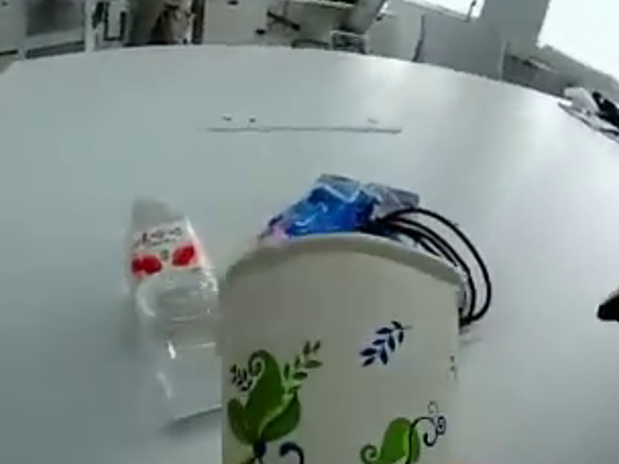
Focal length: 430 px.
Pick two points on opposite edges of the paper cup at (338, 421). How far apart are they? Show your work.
True size: about 5.5 cm
Endpoints: (222, 421), (453, 421)
Apparent size = 453 - 222 = 231 px
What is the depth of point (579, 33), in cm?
208.9
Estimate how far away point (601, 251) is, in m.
0.49
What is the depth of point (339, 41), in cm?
294.1
